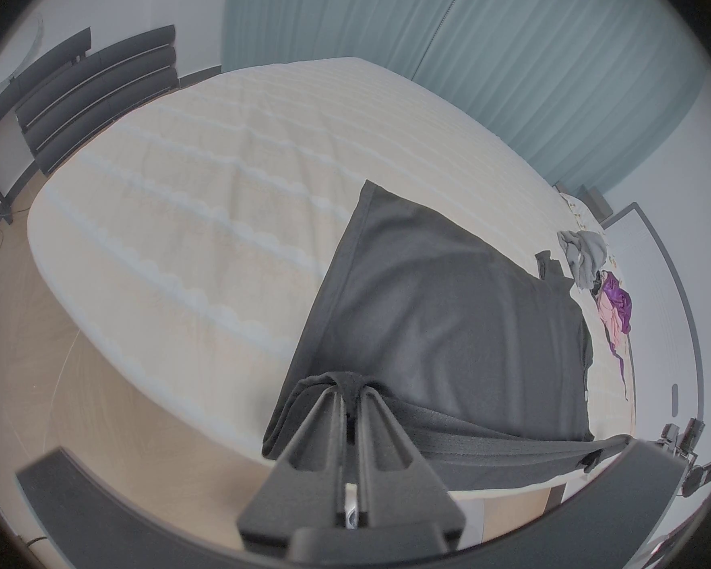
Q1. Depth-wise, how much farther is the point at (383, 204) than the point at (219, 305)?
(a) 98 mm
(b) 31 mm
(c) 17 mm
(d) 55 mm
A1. a

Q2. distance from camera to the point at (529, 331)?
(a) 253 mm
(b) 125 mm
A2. a

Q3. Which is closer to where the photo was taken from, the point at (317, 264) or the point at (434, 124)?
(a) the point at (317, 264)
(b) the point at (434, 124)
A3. a

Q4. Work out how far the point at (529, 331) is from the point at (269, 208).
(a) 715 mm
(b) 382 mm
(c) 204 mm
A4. b

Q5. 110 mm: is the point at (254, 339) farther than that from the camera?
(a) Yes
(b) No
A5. a

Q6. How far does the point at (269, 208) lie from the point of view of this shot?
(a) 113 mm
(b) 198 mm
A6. b

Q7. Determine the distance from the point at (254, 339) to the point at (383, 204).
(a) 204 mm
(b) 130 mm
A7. a

